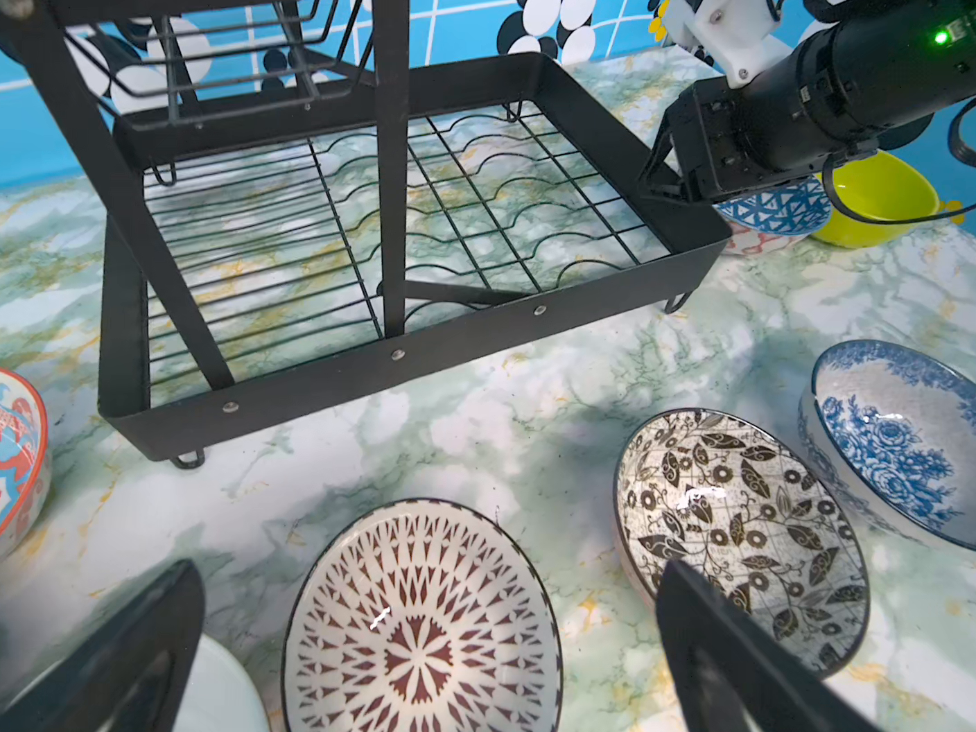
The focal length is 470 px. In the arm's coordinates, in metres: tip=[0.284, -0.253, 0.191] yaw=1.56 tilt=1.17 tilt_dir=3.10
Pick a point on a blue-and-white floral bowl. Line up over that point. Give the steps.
Blue-and-white floral bowl: pixel (922, 453)
Going straight down, the gripper lands at: (396, 676)
Error right in the picture ≈ 0.338 m
Error up in the picture ≈ 0.109 m
Picture right, in the arm's axes = (cos(yaw), sin(yaw)) = (cos(1.56), sin(1.56)) = (0.011, 1.000)
Picture up, in the arm's axes = (-sin(yaw), cos(yaw)) = (-1.000, 0.011)
Move = error right · picture right + error up · picture up = 0.338 · (0.011, 1.000) + 0.109 · (-1.000, 0.011) = (-0.105, 0.339) m
Goal = tip + move = (0.284, -0.253) + (-0.105, 0.339) = (0.179, 0.086) m
Distance to move = √((-0.105)² + 0.339²) = 0.355 m
Lined up to begin with (within 0.02 m)? 0.355 ≥ 0.02, so no
